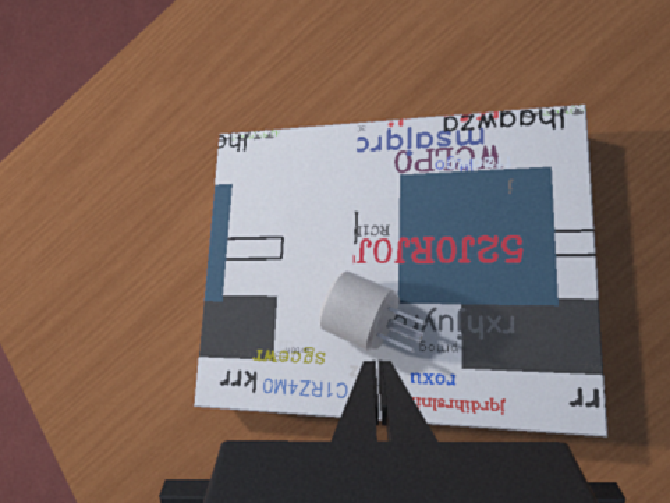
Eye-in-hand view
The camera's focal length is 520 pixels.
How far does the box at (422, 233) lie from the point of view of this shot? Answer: 260 mm
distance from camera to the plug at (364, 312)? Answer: 223 mm
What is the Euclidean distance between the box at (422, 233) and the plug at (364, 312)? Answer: 60 mm
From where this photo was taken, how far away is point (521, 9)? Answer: 308 mm
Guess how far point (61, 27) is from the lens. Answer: 1366 mm
